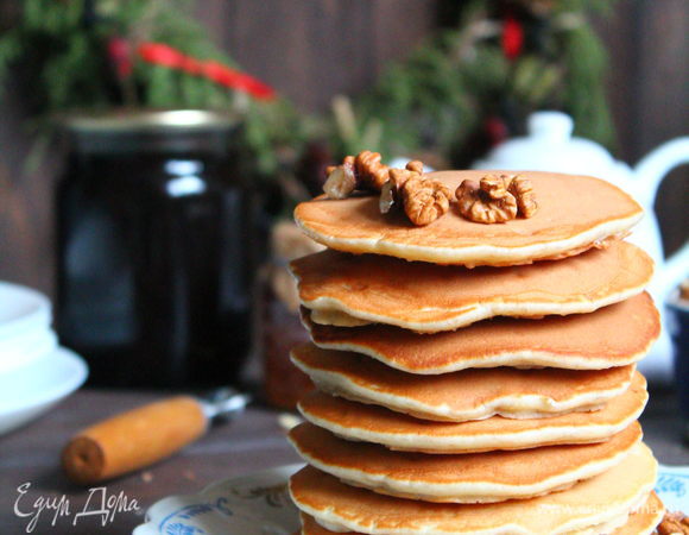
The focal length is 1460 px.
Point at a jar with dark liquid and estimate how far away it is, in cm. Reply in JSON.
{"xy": [155, 249], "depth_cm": 74.2}
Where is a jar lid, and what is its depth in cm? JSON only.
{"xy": [150, 120], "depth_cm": 73.2}
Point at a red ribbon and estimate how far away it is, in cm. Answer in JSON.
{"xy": [206, 69], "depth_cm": 82.4}
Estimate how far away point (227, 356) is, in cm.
77.0
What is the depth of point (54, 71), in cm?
82.3
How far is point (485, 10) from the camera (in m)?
0.919
